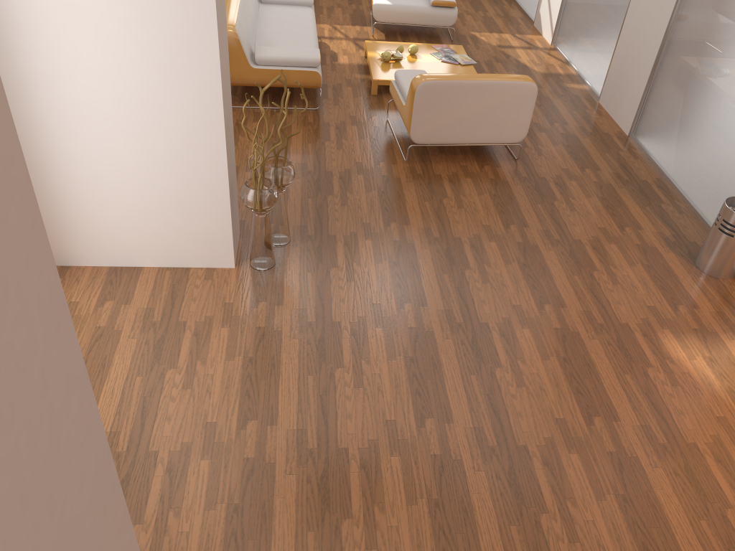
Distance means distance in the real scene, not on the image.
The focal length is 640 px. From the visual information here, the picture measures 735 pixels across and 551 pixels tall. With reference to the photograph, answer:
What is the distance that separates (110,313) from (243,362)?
79 cm

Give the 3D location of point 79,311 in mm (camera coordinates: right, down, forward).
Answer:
(-1493, 188, 3298)

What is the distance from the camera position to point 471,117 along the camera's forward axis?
4610mm

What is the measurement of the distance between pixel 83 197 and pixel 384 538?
2.26 meters

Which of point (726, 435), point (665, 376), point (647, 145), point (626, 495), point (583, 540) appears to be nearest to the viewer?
point (583, 540)

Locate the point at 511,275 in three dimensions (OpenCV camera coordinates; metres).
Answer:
(0.86, 0.00, 3.81)

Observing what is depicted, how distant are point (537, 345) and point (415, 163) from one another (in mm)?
1961

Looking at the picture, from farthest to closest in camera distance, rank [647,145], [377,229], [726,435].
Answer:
1. [647,145]
2. [377,229]
3. [726,435]

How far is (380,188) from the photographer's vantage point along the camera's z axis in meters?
4.48

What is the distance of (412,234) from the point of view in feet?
13.3

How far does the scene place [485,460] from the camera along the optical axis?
276cm

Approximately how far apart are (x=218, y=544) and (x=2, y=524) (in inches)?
66.7

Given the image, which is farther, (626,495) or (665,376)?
(665,376)

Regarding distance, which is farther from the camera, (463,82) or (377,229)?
(463,82)

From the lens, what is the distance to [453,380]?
3.11 metres

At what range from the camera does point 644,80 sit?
5208mm

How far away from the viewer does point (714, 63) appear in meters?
4.34

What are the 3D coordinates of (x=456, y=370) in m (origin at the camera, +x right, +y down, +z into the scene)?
(0.44, 0.47, 3.17)

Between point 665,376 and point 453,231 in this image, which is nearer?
point 665,376

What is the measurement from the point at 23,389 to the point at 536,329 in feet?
9.57

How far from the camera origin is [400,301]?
140 inches

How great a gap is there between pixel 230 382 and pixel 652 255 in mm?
2777

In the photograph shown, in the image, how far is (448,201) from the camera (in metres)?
4.41
